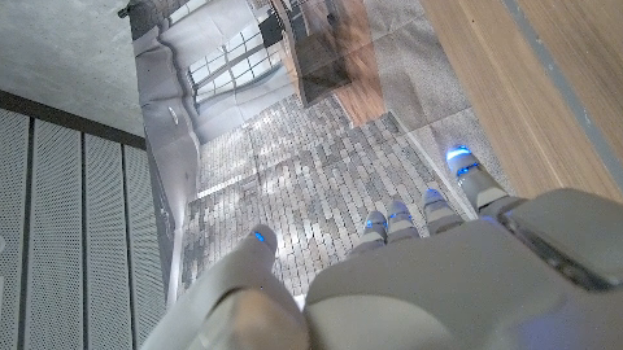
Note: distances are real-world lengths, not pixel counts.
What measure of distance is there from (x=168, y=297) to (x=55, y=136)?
1.078m

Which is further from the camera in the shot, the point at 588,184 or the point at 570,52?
the point at 588,184

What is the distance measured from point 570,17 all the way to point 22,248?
1597 millimetres

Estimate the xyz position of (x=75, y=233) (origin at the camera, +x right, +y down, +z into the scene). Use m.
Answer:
(-0.994, 0.229, 1.288)

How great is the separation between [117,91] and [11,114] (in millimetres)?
377

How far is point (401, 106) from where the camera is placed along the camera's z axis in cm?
57.3

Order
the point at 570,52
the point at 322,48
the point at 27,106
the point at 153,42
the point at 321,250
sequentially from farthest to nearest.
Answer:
the point at 27,106 > the point at 153,42 > the point at 322,48 > the point at 321,250 > the point at 570,52

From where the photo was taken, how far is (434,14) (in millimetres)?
506

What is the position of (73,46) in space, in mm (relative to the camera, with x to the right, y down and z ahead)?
(-902, -454, 1140)

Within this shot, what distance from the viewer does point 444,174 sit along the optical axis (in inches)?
20.65

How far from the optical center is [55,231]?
1230 mm

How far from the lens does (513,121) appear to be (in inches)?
13.62

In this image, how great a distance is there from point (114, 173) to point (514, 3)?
1754 mm

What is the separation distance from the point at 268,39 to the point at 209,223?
46.2 cm

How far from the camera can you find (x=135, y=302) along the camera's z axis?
1.395 metres

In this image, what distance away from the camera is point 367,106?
602mm

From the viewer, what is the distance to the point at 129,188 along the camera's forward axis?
1573 millimetres

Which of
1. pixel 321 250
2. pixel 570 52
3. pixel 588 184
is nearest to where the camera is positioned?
pixel 570 52

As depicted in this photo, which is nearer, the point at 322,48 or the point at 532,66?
the point at 532,66

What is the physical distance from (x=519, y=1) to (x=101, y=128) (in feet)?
6.005

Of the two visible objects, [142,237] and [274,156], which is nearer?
[274,156]

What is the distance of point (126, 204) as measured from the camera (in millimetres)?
1530

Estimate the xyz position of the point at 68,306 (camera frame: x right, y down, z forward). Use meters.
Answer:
(-0.935, 0.466, 1.181)
